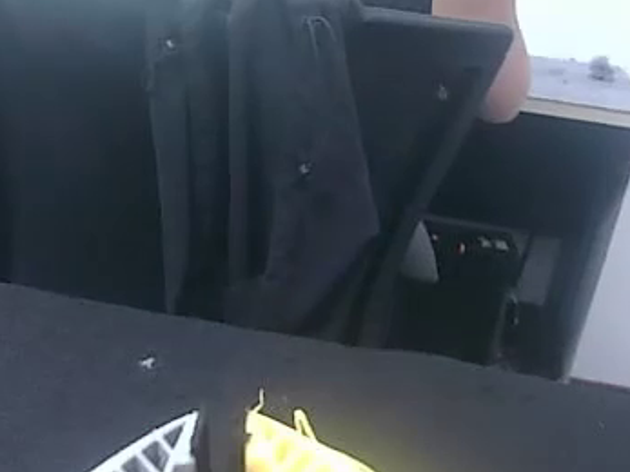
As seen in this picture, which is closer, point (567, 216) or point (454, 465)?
point (454, 465)

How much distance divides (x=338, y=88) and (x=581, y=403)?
0.27m

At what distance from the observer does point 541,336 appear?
5.332 feet

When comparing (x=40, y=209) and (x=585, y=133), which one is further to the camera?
(x=585, y=133)

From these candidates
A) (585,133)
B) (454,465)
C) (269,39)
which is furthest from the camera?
(585,133)

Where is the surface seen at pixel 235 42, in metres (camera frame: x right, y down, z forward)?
(-0.054, -0.130, 0.564)

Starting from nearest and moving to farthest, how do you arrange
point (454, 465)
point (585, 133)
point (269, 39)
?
point (454, 465) < point (269, 39) < point (585, 133)

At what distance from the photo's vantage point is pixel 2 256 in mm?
685

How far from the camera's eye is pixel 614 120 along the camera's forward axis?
136.0 cm

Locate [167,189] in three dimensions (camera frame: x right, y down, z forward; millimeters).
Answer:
(-109, -34, 611)

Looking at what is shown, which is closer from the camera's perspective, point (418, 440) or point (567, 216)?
point (418, 440)

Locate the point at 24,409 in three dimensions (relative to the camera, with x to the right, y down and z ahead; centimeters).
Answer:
(-12.9, 7.7, 36.0)

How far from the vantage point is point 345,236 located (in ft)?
2.06

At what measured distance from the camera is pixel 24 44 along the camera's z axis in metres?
0.60

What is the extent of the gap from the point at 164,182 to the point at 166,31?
107mm

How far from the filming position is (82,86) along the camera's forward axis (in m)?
0.61

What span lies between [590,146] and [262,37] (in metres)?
1.01

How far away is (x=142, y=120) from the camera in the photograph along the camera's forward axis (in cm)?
61.2

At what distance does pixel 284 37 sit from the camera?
0.57m

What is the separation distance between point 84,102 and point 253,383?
30.5 cm

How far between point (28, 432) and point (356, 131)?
33.7 cm

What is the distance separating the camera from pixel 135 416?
36.6cm

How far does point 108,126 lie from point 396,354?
0.980 ft
